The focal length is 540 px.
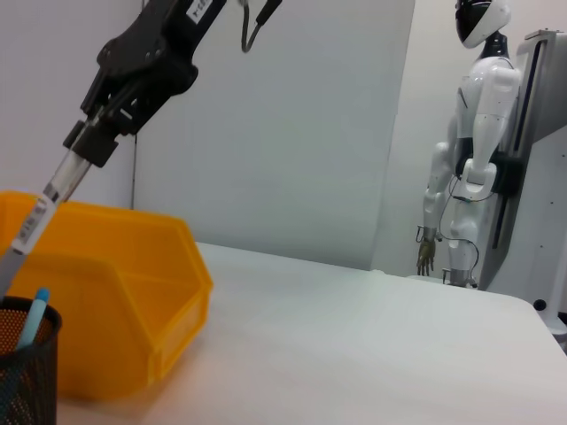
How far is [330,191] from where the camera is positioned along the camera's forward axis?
0.805 m

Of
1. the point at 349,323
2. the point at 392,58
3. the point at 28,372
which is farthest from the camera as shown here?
the point at 392,58

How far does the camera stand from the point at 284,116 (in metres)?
0.795

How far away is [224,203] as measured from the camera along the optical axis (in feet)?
2.767

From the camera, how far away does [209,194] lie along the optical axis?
0.846m

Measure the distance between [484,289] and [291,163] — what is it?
1.456 metres

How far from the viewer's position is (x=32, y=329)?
11.59 inches

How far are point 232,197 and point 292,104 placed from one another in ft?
0.556

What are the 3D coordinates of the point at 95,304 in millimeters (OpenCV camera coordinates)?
(-128, 63, 381)

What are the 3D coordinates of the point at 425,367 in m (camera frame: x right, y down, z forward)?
(0.142, 0.148, 0.522)

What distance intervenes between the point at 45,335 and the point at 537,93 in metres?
1.888

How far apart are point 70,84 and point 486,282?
1746mm

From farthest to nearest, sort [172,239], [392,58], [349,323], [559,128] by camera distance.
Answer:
[559,128], [392,58], [349,323], [172,239]

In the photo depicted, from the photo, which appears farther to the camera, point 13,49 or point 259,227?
point 259,227

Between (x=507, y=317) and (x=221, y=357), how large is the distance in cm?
37.6

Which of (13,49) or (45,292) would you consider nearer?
(45,292)

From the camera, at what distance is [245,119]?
0.807 m

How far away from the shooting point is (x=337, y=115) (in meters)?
0.781

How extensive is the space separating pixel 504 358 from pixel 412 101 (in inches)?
83.88

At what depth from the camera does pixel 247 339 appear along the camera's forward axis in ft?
1.765

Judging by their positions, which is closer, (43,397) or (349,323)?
(43,397)

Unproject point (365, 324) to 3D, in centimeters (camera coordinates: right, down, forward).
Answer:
(9.8, 12.3, 60.4)

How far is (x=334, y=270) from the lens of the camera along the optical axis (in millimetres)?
771
